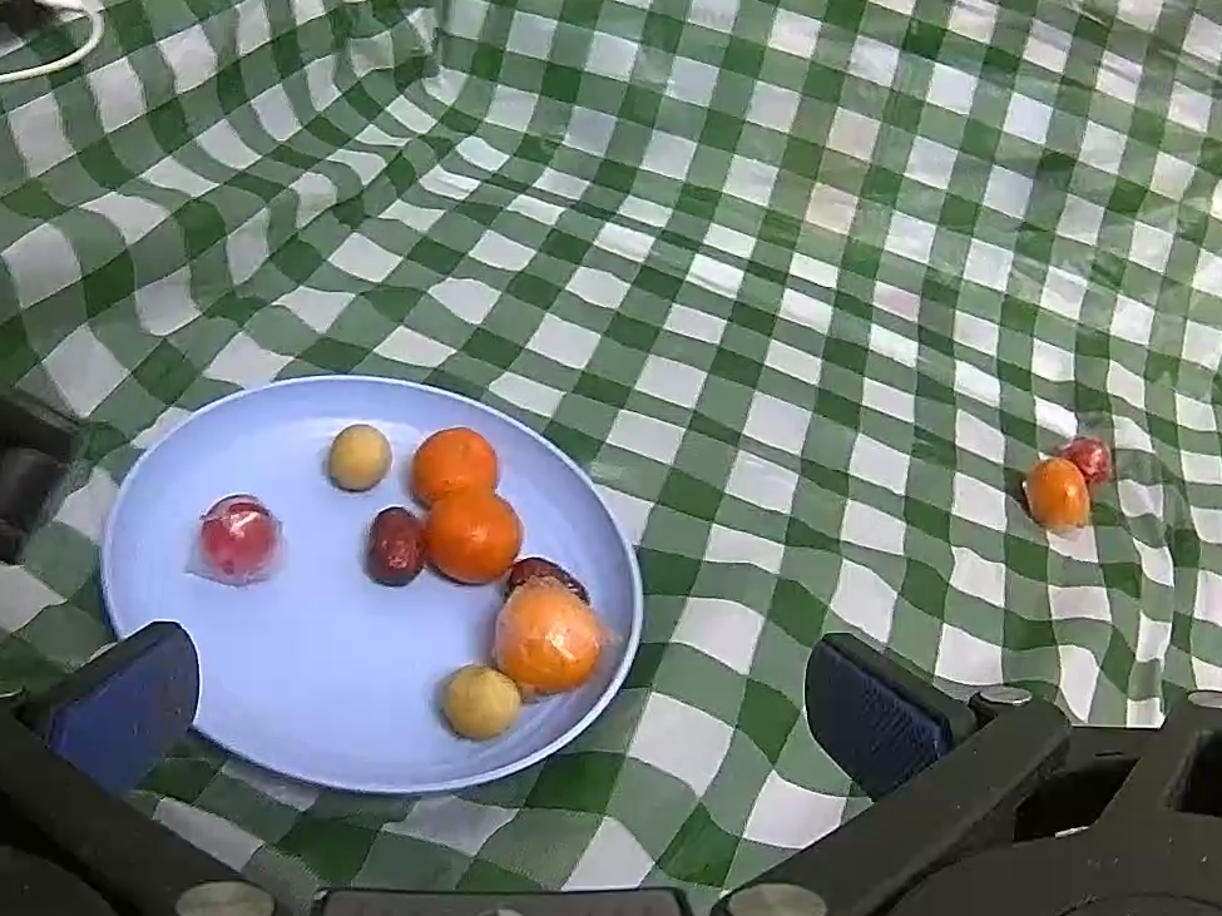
> Looking at the picture, what's the actual width of the light blue plate? Answer in inches. Return JSON.
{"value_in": 7.8}
> Distance from the small yellow fruit near 480,704 to the light blue plate near 320,671? Answer in inches. Return JSON.
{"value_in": 2.4}
> What's the z-distance of the green checked cloth from the camera? Answer in inches. Return JSON.
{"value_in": 24.7}
> How far does the red fruit near 1086,450 sit from the green checked cloth near 778,82? Answer in inches. Return JSON.
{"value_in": 13.2}
> How far off is the red fruit near 1086,450 from whoever took this picture? Answer in inches. Return JSON.
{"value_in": 18.9}
> Quick one: depth of the light blue plate? Answer in inches. Return JSON.
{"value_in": 12.6}
